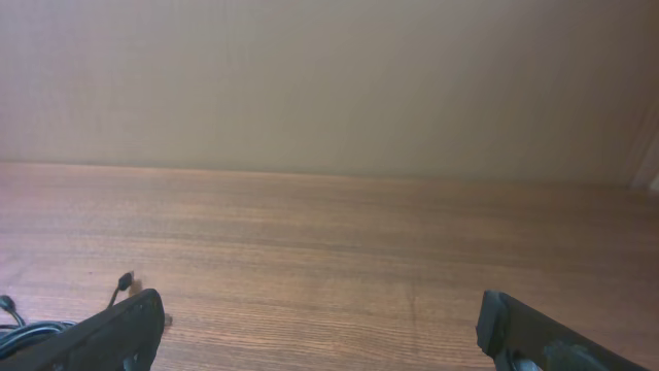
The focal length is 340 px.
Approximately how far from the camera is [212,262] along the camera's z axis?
39.8 centimetres

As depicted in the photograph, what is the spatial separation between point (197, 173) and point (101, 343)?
0.603 m

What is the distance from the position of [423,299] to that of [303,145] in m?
0.368

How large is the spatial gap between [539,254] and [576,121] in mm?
294

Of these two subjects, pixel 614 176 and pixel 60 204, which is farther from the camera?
pixel 614 176

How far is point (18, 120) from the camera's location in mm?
648

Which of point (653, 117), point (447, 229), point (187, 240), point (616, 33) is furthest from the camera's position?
point (653, 117)

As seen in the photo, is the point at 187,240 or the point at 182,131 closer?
the point at 187,240

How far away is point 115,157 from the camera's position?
66.7cm

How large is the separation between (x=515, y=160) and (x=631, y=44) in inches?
9.17

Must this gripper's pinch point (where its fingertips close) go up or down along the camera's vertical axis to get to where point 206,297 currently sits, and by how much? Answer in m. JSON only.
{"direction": "down", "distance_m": 0.083}

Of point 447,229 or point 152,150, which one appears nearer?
point 447,229

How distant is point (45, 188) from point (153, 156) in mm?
180

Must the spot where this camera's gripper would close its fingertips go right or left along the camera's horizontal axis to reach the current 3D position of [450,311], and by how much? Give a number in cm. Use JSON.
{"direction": "right", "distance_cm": 12.5}

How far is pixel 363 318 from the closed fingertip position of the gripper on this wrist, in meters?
0.251

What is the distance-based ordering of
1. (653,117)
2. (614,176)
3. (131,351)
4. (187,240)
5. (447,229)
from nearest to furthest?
(131,351)
(187,240)
(447,229)
(653,117)
(614,176)

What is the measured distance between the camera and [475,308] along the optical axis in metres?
0.336

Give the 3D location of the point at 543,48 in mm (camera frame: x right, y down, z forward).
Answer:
(343, -215, 523)

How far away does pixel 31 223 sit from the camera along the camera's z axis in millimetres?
472

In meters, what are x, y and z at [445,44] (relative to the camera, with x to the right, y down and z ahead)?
(0.191, -0.224, 0.532)

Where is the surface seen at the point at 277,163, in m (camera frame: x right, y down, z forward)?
(-0.094, -0.041, 0.646)

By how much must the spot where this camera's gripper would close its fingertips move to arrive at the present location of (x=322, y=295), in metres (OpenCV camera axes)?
(-0.003, 0.082, 0.257)

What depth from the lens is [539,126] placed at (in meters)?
0.576

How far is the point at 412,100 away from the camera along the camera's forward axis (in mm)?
574

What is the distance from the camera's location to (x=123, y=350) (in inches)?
3.01

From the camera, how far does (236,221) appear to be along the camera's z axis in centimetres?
48.3

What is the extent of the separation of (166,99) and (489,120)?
22.79 inches
